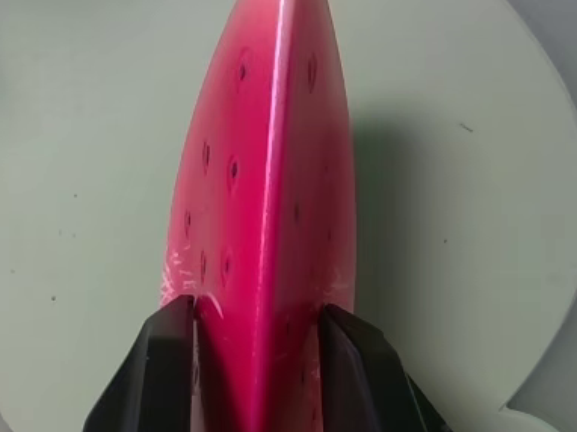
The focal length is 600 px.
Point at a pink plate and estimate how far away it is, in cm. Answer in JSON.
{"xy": [265, 219], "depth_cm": 9.8}
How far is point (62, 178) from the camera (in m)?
0.192
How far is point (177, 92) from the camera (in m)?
0.174
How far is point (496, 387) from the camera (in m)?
0.150
